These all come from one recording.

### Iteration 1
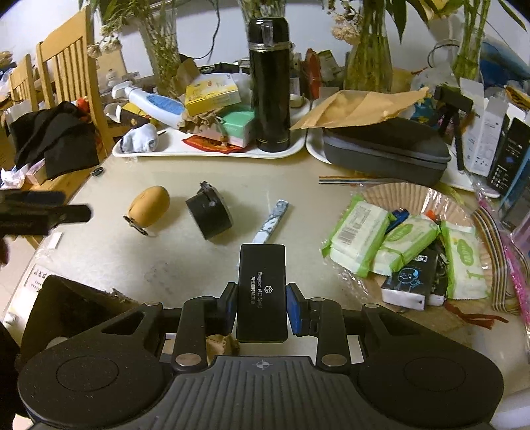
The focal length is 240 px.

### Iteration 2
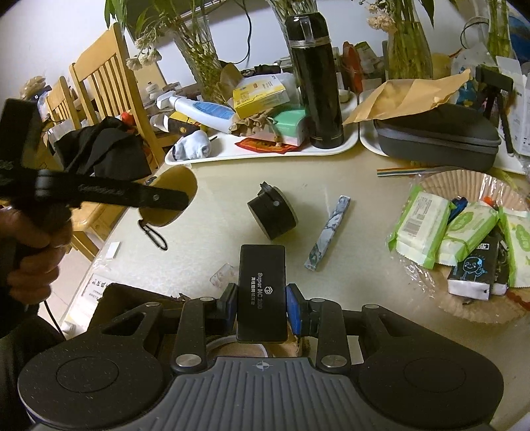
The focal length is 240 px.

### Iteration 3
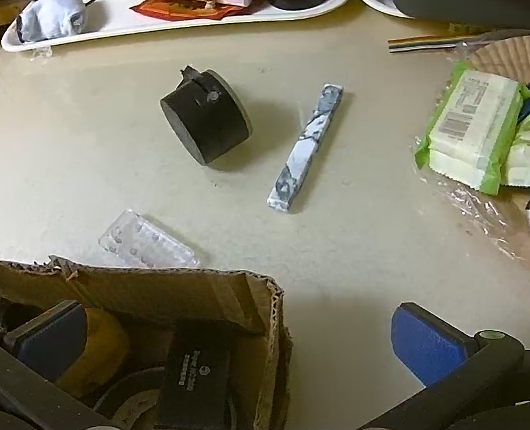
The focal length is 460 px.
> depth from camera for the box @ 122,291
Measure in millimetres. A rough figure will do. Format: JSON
{"estimate_mm": 227}
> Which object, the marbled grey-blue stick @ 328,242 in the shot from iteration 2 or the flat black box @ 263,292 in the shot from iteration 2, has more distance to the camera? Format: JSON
{"estimate": "marbled grey-blue stick"}
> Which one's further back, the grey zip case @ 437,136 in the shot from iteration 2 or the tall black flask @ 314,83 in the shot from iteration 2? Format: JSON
{"estimate": "tall black flask"}
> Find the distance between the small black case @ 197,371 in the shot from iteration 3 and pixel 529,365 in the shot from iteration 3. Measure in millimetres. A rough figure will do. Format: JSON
{"estimate_mm": 169}
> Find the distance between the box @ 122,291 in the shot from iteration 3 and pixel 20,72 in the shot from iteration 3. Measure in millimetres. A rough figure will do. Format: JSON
{"estimate_mm": 384}
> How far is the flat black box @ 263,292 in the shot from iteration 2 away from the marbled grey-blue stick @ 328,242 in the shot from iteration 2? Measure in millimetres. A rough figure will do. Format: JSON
{"estimate_mm": 174}
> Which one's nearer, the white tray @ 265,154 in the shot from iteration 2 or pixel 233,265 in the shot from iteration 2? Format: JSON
{"estimate": "pixel 233,265 in the shot from iteration 2"}
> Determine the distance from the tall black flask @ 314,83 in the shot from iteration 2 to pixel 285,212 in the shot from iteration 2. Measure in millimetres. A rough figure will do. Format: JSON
{"estimate_mm": 218}
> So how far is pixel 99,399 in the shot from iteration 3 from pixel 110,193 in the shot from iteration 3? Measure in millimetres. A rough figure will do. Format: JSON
{"estimate_mm": 164}
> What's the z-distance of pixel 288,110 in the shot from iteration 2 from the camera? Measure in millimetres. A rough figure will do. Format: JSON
{"estimate_mm": 419}
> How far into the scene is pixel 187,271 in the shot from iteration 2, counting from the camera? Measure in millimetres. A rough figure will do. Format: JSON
{"estimate_mm": 336}
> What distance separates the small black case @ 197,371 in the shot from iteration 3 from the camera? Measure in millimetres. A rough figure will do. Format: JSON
{"estimate_mm": 216}
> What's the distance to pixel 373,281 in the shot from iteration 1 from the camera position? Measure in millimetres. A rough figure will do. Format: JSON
{"estimate_mm": 249}
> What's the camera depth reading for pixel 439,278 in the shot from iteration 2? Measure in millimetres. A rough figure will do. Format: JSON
{"estimate_mm": 210}
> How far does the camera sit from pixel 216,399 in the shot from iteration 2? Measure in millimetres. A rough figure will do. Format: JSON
{"estimate_mm": 44}
